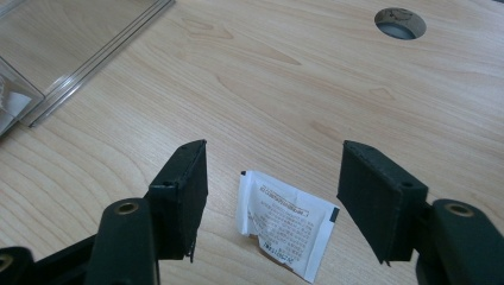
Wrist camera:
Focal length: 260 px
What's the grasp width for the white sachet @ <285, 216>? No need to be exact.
2 inches
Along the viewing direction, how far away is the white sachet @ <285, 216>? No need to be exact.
6 inches
